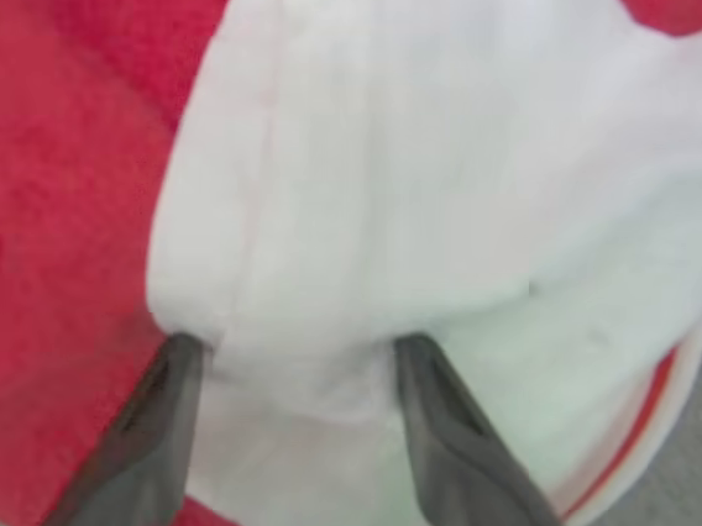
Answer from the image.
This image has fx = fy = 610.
Quick one: depth of the point at (114, 127)? -> 0.123 metres.
camera to the point at (189, 278) distance pls -> 0.112 metres.
Could you estimate how far the point at (488, 104) is from the camera? -> 0.125 metres.
What distance is the point at (581, 70) from the camera at? -> 0.131 metres.
From where this photo was taken, how far away is the point at (461, 16)? -> 0.123 metres.
How far does the camera sit from the point at (496, 150)? -> 0.124 metres.
depth of the point at (99, 268) -> 0.117 metres.
